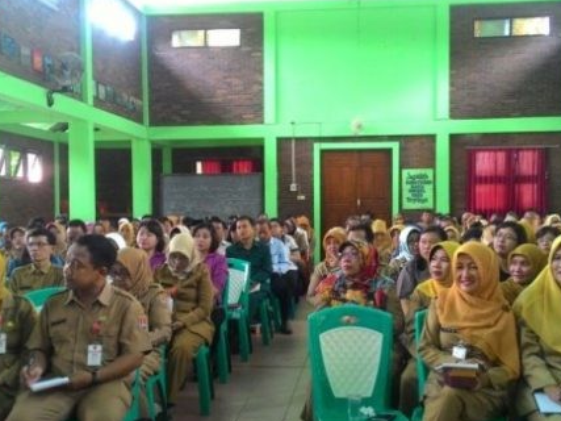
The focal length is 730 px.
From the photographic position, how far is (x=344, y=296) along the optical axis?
433 cm

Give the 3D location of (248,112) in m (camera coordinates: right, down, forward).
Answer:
(-0.66, -2.02, 15.15)

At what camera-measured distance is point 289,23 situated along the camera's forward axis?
14939 mm

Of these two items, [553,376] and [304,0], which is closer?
[553,376]

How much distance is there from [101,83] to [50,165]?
12.8ft

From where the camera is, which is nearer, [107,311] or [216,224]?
[107,311]

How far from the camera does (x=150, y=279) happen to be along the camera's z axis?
4282mm

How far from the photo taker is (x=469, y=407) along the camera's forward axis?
120 inches

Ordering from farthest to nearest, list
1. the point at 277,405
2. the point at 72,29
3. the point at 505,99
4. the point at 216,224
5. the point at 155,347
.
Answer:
the point at 505,99, the point at 72,29, the point at 216,224, the point at 277,405, the point at 155,347

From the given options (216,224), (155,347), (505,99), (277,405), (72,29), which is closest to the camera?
(155,347)

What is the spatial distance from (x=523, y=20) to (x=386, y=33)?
2.63m

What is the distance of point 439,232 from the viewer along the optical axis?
4.92 m

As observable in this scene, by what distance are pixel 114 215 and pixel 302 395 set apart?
13.0 m

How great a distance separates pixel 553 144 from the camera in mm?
14749

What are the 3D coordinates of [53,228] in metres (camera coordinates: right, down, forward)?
(-2.29, 0.18, 7.22)

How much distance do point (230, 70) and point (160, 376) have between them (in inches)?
459

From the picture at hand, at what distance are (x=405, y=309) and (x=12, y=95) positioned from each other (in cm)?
681

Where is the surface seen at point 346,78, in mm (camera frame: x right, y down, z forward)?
(1318, -2665, 14950)

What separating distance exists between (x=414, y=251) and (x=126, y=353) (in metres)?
2.95

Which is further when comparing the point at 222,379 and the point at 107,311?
the point at 222,379

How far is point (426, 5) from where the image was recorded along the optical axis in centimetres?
1462

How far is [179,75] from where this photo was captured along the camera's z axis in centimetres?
1527

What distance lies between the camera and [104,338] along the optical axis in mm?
3137
